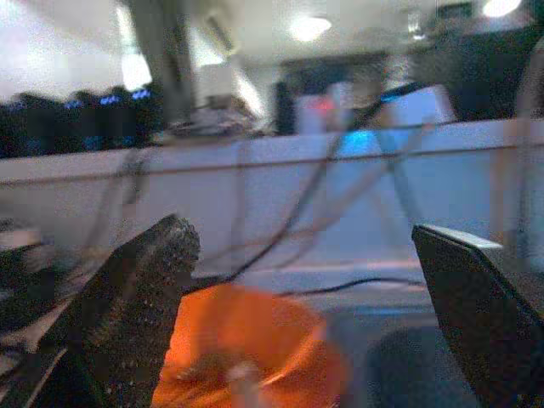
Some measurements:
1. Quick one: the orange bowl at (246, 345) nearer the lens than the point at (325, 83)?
yes
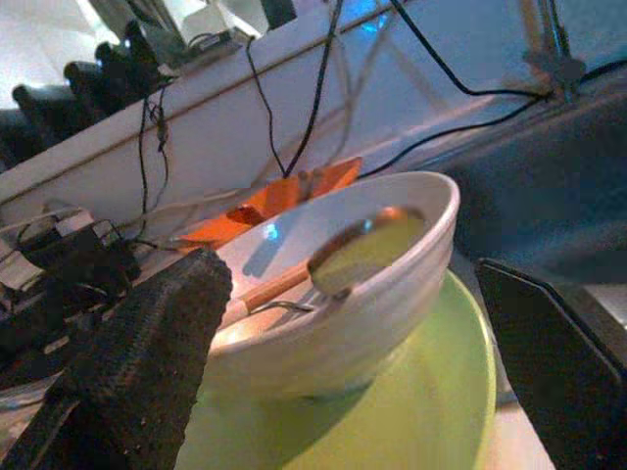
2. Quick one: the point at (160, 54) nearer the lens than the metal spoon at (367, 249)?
no
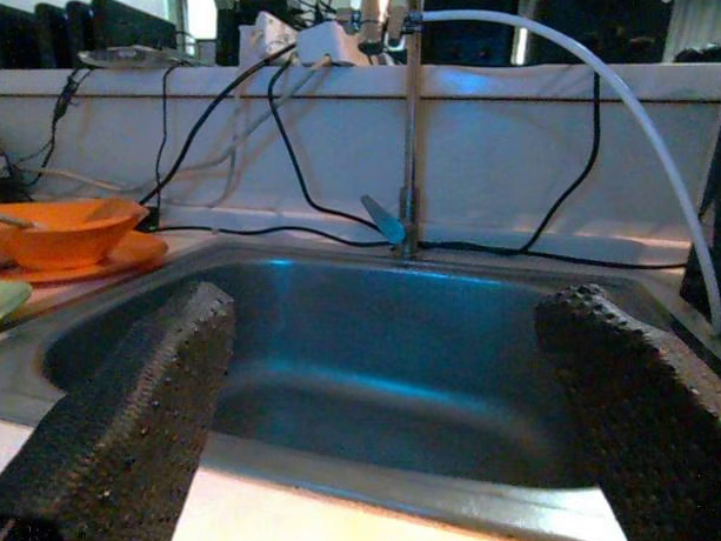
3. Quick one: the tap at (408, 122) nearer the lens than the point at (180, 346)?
no
